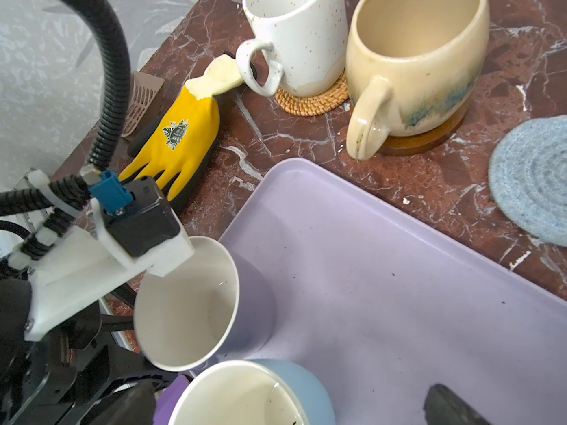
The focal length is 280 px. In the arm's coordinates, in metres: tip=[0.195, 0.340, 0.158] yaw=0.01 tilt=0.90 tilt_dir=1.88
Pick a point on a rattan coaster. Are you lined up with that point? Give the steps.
Rattan coaster: pixel (300, 106)
Going straight down, the gripper lands at: (346, 371)
Offset right in the image ~ -0.029 m
Offset up in the image ~ 0.263 m
Image right, in the arm's axes = (cos(yaw), sin(yaw)) = (cos(0.01), sin(0.01)) = (1.000, 0.010)
Image up, in the arm's axes = (-sin(yaw), cos(yaw)) = (-0.010, 1.000)
Move = offset right * image right + offset up * image up = -0.029 * (1.000, 0.010) + 0.263 * (-0.010, 1.000) = (-0.032, 0.263) m
New position = tip + move = (0.195, 0.340) + (-0.032, 0.263) = (0.163, 0.603) m
Distance to move = sqrt((-0.032)**2 + 0.263**2) = 0.265 m
Lined up (within 0.02 m)? 0.265 >= 0.02, so no
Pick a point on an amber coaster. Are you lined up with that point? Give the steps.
Amber coaster: pixel (413, 144)
Going straight down, the gripper lands at: (346, 371)
Offset right in the image ~ 0.079 m
Offset up in the image ~ 0.177 m
Image right, in the arm's axes = (cos(yaw), sin(yaw)) = (cos(0.01), sin(0.01)) = (1.000, 0.010)
Image up, in the arm's axes = (-sin(yaw), cos(yaw)) = (-0.010, 1.000)
Move = offset right * image right + offset up * image up = 0.079 * (1.000, 0.010) + 0.177 * (-0.010, 1.000) = (0.077, 0.178) m
New position = tip + move = (0.195, 0.340) + (0.077, 0.178) = (0.272, 0.518) m
Distance to move = sqrt(0.077**2 + 0.178**2) = 0.194 m
Lined up (within 0.02 m)? 0.194 >= 0.02, so no
